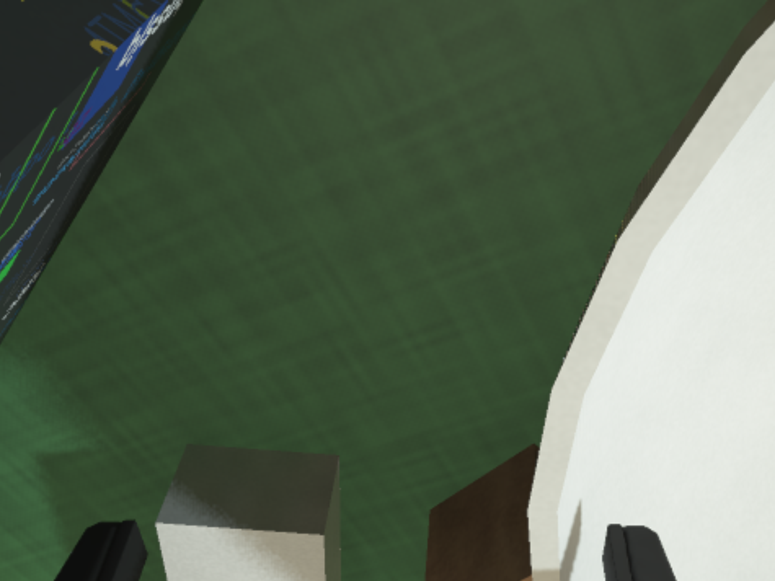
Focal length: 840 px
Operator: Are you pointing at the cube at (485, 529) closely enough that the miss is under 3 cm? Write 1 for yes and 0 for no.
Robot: 0
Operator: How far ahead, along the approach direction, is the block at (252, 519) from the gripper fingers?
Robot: 3.2 cm.
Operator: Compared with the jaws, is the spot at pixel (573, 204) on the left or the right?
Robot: Right.
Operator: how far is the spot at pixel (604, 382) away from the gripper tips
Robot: 3.2 cm.
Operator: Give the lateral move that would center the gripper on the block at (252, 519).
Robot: Left by 2.6 cm.
